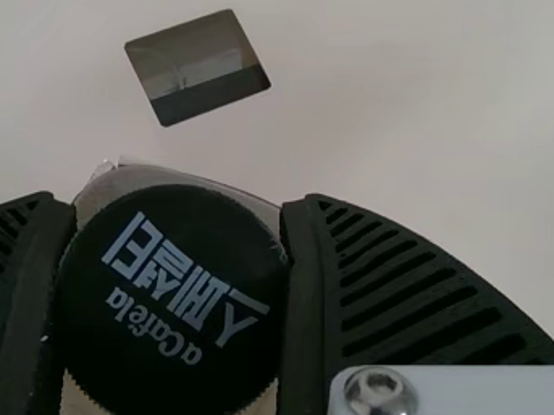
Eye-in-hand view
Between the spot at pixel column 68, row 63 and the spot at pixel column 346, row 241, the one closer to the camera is the spot at pixel column 346, row 241.
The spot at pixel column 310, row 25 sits 33.4 cm from the camera.
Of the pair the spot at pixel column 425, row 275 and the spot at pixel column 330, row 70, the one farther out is the spot at pixel column 330, row 70.
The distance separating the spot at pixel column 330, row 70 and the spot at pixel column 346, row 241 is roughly 23.3 cm.
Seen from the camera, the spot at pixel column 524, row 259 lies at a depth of 31.9 cm.
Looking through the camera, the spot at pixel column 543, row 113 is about 34.6 cm away.
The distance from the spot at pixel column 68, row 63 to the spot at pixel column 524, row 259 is 24.3 cm.
